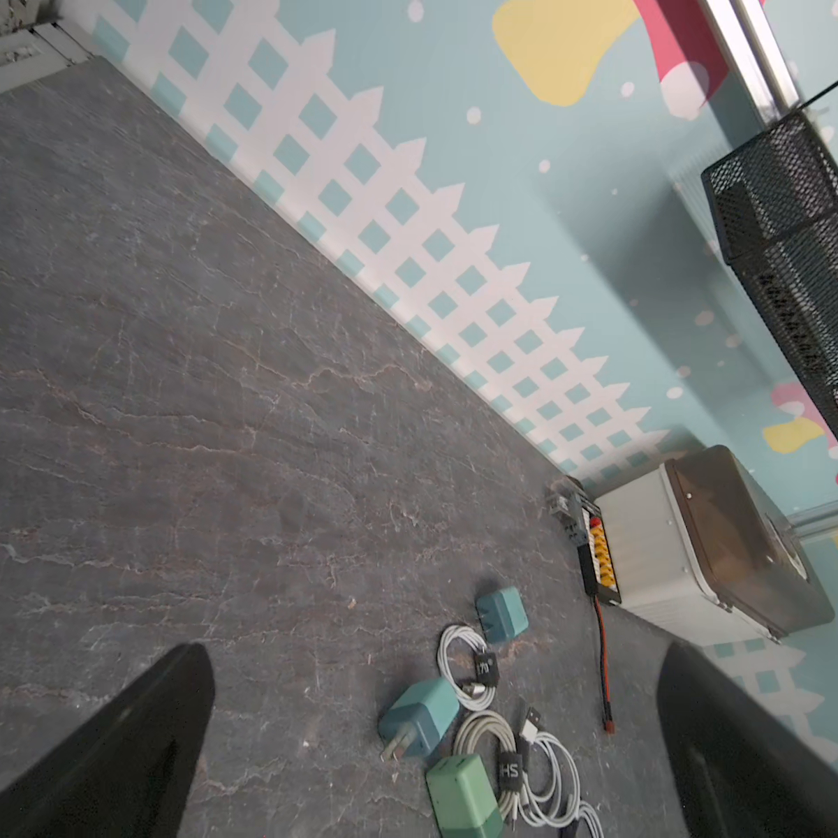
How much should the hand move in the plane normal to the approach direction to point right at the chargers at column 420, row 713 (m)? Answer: left 0.005, then down 0.229
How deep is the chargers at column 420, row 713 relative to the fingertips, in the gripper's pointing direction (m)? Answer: 0.133
